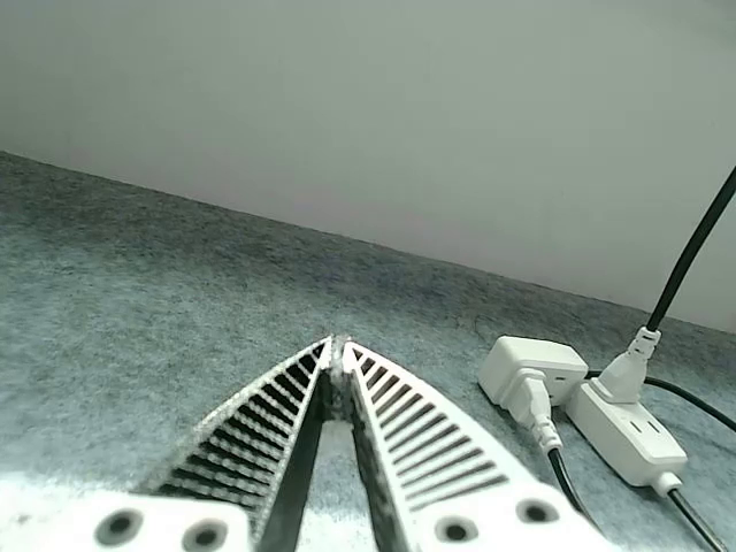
[request] What's the depth to the surface at (311, 150)?
[reply] Roughly 34.2 centimetres
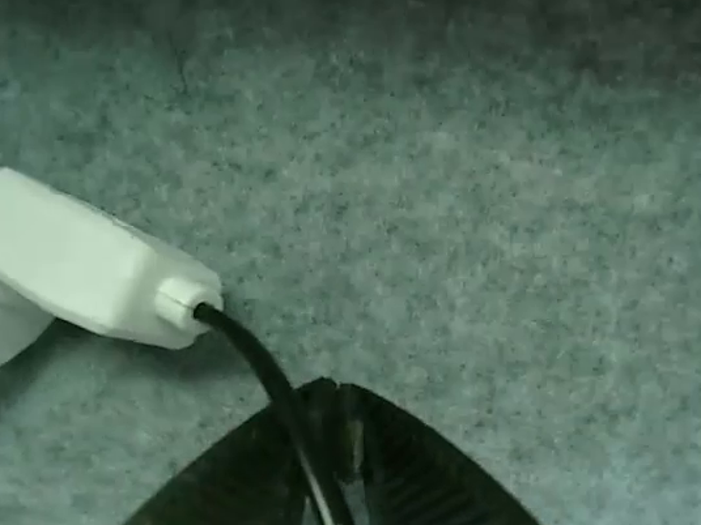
[request] What's the depth to the surface at (583, 230)?
[reply] Roughly 15.9 centimetres
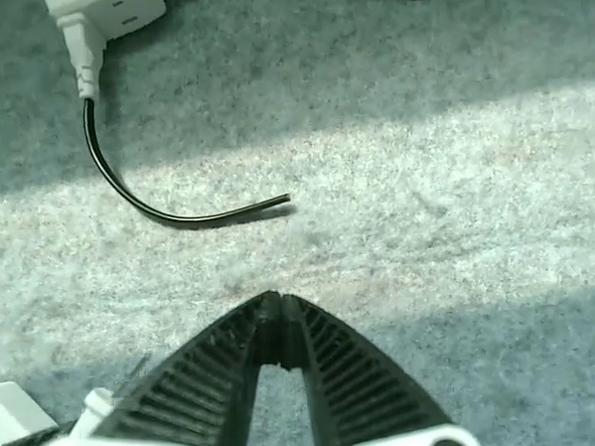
[request] What's the depth to the surface at (322, 383)?
[reply] Roughly 9.4 centimetres
